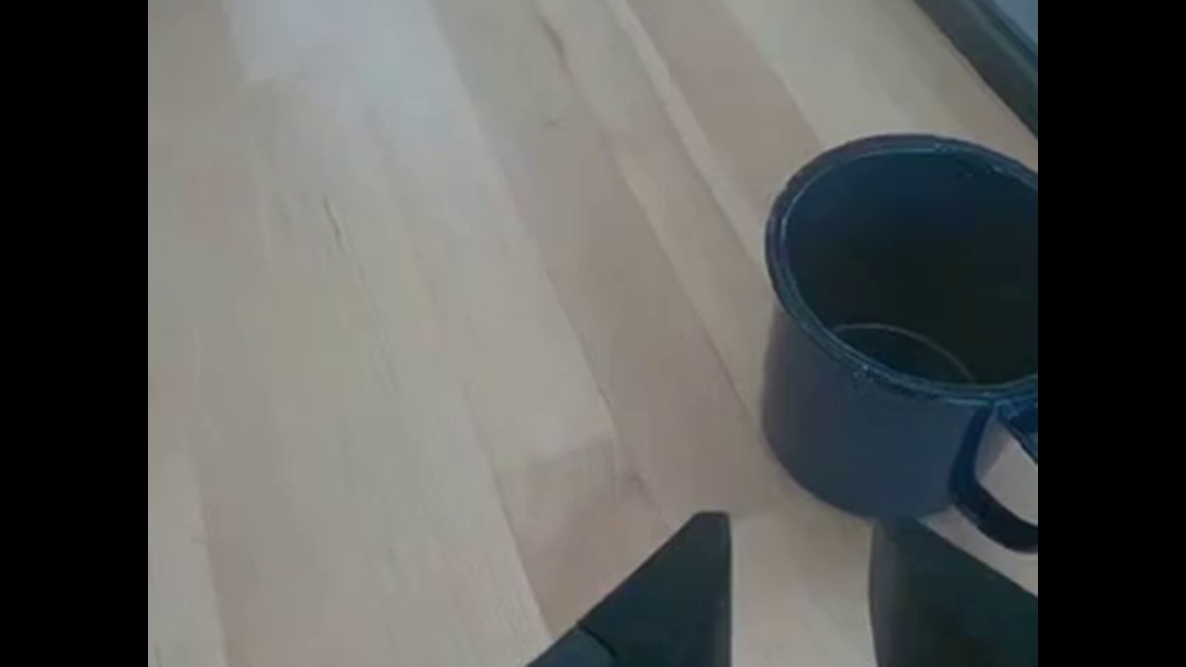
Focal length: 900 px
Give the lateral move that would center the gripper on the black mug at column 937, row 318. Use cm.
right by 7.1 centimetres
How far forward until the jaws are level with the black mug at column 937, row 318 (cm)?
approx. 23.0 centimetres
